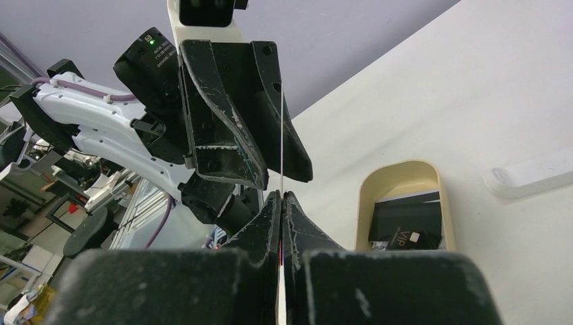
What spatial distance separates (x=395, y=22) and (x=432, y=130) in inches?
14.52

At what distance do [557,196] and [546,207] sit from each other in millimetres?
16

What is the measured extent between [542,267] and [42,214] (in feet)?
15.758

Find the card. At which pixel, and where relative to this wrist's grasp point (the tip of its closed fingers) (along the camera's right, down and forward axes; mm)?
(281, 135), offset (-1, -36, 49)

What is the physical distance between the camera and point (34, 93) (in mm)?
396

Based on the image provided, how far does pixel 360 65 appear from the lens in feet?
2.401

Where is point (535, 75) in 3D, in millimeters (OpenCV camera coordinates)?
(346, -122, 400)

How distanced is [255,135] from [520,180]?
282 mm

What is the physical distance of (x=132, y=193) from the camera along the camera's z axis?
4.143 ft

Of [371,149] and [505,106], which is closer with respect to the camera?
[505,106]

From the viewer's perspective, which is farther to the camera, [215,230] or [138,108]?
[215,230]

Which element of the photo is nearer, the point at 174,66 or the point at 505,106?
the point at 174,66

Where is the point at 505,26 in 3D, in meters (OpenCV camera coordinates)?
(0.384, -0.239, 0.504)

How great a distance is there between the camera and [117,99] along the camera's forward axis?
38.6 cm

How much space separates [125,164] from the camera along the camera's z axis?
47.4 centimetres

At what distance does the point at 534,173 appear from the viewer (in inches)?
11.77

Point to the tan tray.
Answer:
(403, 170)

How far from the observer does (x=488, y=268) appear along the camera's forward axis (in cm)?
28.5

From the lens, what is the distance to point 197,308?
30mm
